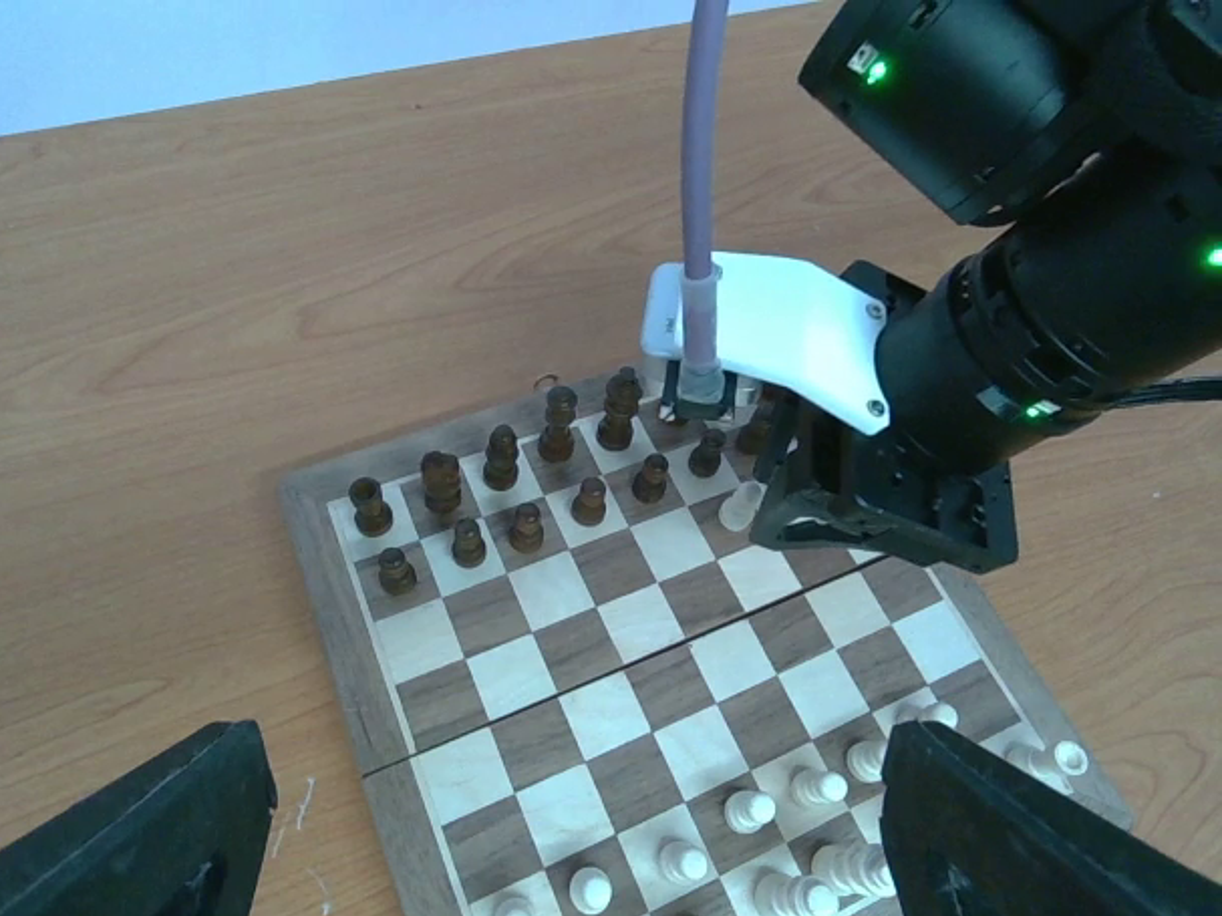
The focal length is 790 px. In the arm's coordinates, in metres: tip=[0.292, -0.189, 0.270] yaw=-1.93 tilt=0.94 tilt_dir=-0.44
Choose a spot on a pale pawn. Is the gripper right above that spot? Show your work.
Pale pawn: pixel (786, 896)
Where the gripper would land: (517, 868)
Offset right in the image ≈ 0.102 m
Offset up in the image ≈ -0.010 m
Image right, in the arm's axes = (cos(yaw), sin(yaw)) = (cos(-1.93), sin(-1.93)) = (-0.352, -0.936)
Image up, in the arm's axes = (-sin(yaw), cos(yaw)) = (0.936, -0.352)
Move = offset right × image right + offset up × image up = 0.102 × (-0.352, -0.936) + (-0.010) × (0.936, -0.352) = (-0.045, -0.092) m
New position = tip + move = (0.292, -0.189) + (-0.045, -0.092) = (0.247, -0.281) m
Length of the move = √((-0.045)² + (-0.092)²) = 0.102 m
Lined up (within 0.02 m)? 0.102 ≥ 0.02, so no
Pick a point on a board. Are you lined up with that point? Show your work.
Board: pixel (562, 705)
Where the gripper would land: (517, 868)
Offset right in the image ≈ 0.017 m
Offset up in the image ≈ 0.062 m
Image right, in the arm's axes = (cos(yaw), sin(yaw)) = (cos(-1.93), sin(-1.93)) = (-0.352, -0.936)
Image up, in the arm's axes = (-sin(yaw), cos(yaw)) = (0.936, -0.352)
Move = offset right × image right + offset up × image up = 0.017 × (-0.352, -0.936) + 0.062 × (0.936, -0.352) = (0.052, -0.038) m
New position = tip + move = (0.292, -0.189) + (0.052, -0.038) = (0.344, -0.227) m
Length of the move = √(0.052² + (-0.038)²) = 0.064 m
Lined up (within 0.02 m)? 0.064 ≥ 0.02, so no
